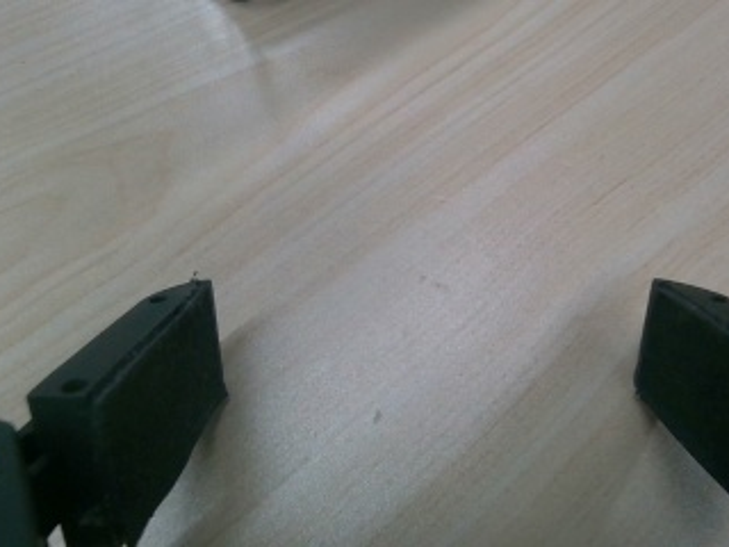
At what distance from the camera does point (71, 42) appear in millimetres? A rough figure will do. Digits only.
157
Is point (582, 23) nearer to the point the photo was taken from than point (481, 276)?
No.
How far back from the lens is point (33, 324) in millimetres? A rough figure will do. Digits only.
114
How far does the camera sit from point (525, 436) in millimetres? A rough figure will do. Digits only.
101
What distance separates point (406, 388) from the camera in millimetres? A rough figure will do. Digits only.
105
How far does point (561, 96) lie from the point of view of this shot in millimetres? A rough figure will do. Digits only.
144
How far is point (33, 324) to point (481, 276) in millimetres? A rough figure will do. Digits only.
104
